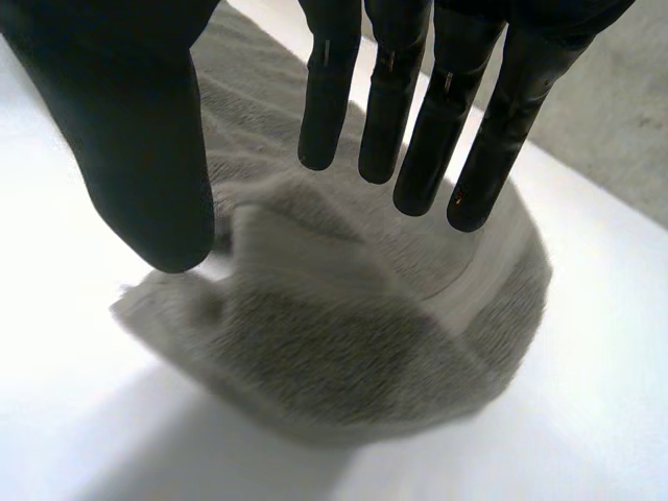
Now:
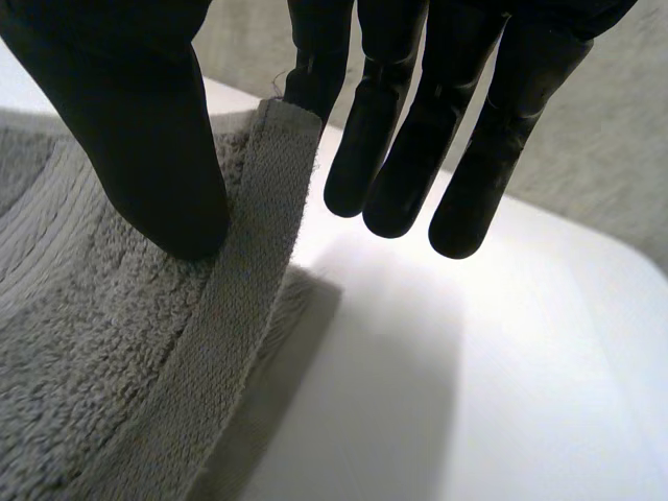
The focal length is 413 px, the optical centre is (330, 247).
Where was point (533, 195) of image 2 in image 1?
[634, 197]
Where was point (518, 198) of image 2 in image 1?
[618, 197]
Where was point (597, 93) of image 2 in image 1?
out of view
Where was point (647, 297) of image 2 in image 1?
out of view
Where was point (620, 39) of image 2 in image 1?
out of view
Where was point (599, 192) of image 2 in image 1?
out of view
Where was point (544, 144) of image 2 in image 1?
[655, 154]
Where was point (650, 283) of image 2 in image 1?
out of view
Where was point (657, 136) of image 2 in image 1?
out of view
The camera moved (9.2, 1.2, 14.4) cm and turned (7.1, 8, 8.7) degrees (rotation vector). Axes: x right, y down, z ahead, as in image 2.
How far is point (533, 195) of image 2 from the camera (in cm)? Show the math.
Same point in image 1: (634, 197)
Lens distortion: small
With the camera's turn undone = (634, 197) rotated by (-7.1, -8, -8.7) degrees = (544, 213)
Disparity in y = 213 − 195 = 18 px
Pixels from centre = 213 − 247 = -34 px
Depth = (focal length × move down − pixels from centre × move ahead) / disparity = (413 × 1.2 − (-34) × 14.4) / 18 = (495.6 − (-489.6)) / 18 = 985.2 / 18 = 54.7 cm
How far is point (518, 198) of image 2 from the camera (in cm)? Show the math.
Same point in image 1: (618, 197)
Lens distortion: small
With the camera's turn undone = (618, 197) rotated by (-7.1, -8, -8.7) degrees = (531, 215)
Disparity in y = 215 − 198 = 17 px
Pixels from centre = 215 − 247 = -32 px
Depth = (focal length × move down − pixels from centre × move ahead) / disparity = (413 × 1.2 − (-32) × 14.4) / 17 = (495.6 − (-460.8)) / 17 = 956.4 / 17 = 56.3 cm
